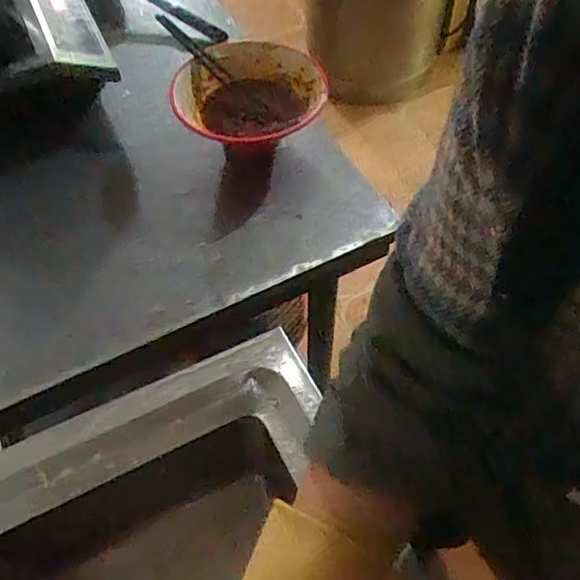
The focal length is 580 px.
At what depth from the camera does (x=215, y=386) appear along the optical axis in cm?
62.9

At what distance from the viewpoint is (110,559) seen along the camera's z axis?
69.5 centimetres

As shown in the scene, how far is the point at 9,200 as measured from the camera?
0.81 meters

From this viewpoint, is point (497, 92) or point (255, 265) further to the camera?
point (255, 265)

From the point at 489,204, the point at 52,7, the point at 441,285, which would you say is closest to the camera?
the point at 489,204

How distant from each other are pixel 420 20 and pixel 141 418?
1713 mm

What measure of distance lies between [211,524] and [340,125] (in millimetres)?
1542

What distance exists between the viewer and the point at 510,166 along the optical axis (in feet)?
0.72

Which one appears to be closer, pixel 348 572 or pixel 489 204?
pixel 489 204

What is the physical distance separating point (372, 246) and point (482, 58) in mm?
506

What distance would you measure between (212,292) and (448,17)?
1.73 m

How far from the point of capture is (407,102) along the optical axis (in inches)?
82.29

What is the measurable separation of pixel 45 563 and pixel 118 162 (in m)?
0.53

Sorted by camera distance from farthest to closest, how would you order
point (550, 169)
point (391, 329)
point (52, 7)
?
1. point (52, 7)
2. point (391, 329)
3. point (550, 169)

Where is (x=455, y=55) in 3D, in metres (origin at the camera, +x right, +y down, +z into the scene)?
(0.617, -0.876, 2.162)

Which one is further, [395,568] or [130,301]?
[130,301]

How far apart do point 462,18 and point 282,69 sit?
1.51 meters

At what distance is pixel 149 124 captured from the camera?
2.888 ft

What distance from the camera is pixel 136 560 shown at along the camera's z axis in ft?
2.32

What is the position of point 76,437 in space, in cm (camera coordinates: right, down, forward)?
(-21.9, 15.1, 60.2)

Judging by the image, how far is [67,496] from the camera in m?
0.58

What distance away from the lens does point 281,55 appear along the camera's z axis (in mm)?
822

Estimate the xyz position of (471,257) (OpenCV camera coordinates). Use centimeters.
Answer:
(8.5, -1.5, 27.2)
